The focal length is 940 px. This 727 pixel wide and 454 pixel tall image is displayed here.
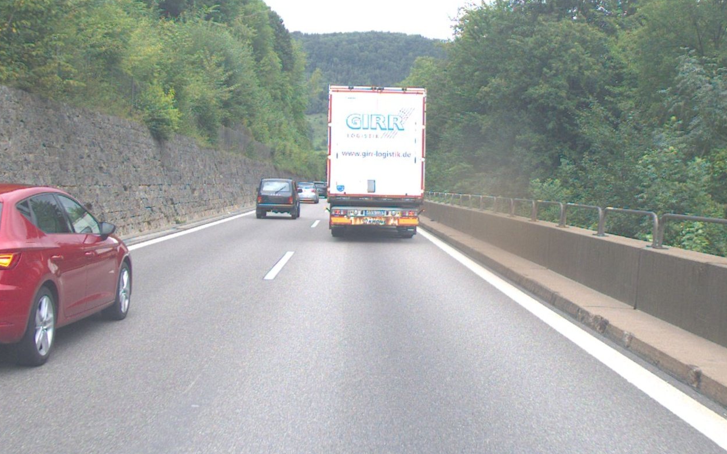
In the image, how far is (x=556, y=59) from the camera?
46.4 metres

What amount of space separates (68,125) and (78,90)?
2.02 m

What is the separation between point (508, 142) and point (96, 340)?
45572mm

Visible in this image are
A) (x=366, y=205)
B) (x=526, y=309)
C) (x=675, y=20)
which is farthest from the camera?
(x=675, y=20)

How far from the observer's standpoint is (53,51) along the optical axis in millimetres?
21558

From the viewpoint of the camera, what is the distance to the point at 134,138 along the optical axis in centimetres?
2798

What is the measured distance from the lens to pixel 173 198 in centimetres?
3180

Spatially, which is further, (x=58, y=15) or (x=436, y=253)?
(x=58, y=15)

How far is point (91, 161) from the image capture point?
2282 cm

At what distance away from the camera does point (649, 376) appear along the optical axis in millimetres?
7609

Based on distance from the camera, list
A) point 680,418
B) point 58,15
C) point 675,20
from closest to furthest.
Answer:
point 680,418 → point 58,15 → point 675,20

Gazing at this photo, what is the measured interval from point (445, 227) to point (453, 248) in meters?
7.69

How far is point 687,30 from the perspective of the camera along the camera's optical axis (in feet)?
103

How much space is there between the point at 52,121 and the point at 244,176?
34094 millimetres

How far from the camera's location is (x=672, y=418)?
6.20 metres

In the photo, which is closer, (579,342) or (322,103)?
(579,342)

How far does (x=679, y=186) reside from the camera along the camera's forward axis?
25.3 metres

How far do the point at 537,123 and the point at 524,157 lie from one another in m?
3.02

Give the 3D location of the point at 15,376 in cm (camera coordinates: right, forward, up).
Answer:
(-237, 652, -97)

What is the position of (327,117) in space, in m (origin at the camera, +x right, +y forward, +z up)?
(-0.89, 23.35, 2.63)

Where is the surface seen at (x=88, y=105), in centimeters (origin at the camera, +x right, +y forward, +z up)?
(-692, 2371, 292)

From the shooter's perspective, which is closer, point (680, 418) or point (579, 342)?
point (680, 418)

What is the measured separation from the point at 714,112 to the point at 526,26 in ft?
87.4
